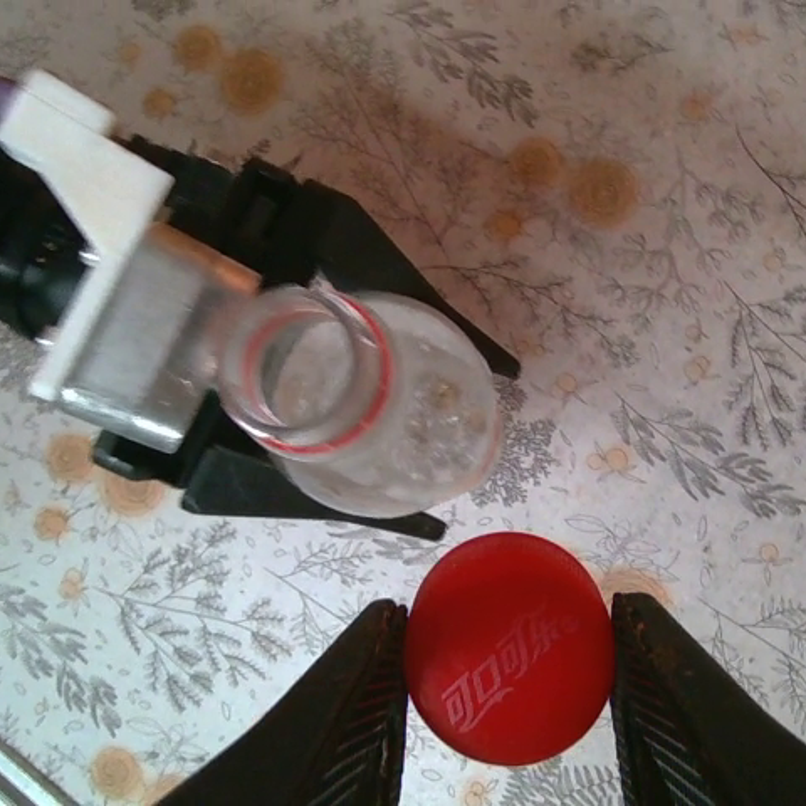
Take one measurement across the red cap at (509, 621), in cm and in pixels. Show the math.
Real span ≈ 3.2 cm
Edge pixels: (509, 533), (509, 766)
Span in pixels = 766 - 533 = 233 px
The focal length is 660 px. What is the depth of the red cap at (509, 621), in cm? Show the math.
Depth = focal length * real span / span in pixels = 660 * 3.2 / 233 = 9.1 cm
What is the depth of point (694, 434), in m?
0.336
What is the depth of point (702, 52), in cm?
35.0
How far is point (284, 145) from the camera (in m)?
0.372
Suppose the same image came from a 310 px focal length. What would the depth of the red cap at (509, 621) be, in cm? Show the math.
Depth = focal length * real span / span in pixels = 310 * 3.2 / 233 = 4.3 cm
